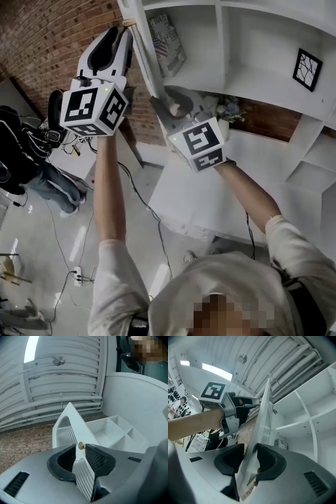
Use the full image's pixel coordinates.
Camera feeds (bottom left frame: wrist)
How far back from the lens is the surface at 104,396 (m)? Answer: approximately 1.306 meters
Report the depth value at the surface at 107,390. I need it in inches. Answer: approximately 46.4 inches
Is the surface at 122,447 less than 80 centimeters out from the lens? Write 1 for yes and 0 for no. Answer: 1
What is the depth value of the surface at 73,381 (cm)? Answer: approximately 102.1 centimeters
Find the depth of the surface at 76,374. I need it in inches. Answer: approximately 37.6 inches
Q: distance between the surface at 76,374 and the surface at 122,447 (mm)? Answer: approximately 1642 millimeters
